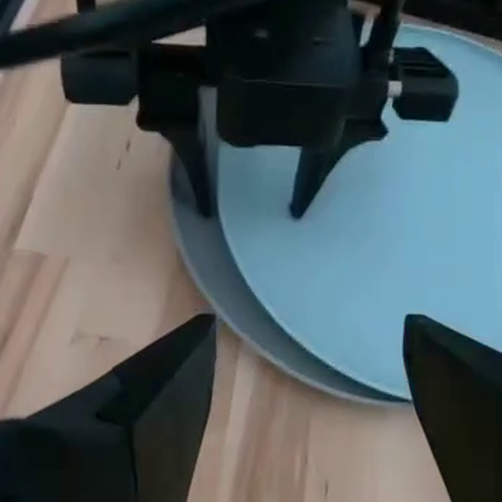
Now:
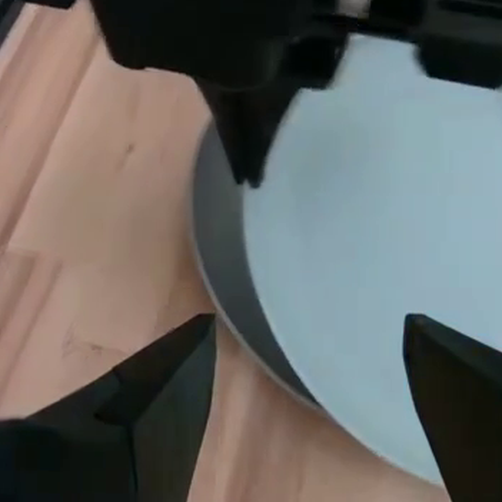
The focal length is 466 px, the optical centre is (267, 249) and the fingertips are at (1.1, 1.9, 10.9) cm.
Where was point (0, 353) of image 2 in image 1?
[13, 348]
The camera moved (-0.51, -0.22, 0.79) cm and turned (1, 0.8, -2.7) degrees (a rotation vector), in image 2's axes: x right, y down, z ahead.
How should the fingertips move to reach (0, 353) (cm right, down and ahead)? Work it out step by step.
In image 1: (13, 348)
Lens distortion: small
Without the rotation = (13, 348) rotated by (-1, -0.8, 2.7) degrees = (-1, 345)
Disparity in y = 345 − 353 = -8 px, too small to triangulate
Depth ≈ 22.3 cm
Right of the camera = (x − centre x) × depth ÷ focal length = (0 − 267) × 22.3 ÷ 466 = -12.8 cm
Down from the camera = (y − centre y) × depth ÷ focal length = (353 − 249) × 22.3 ÷ 466 = 5.0 cm
From the fingertips = (right, down, depth) − fingertips = (-12.8, 5.0, 22.3) − (1.1, 1.9, 10.9) = (-13.9, 3.1, 11.4) cm
Between the fingers? no
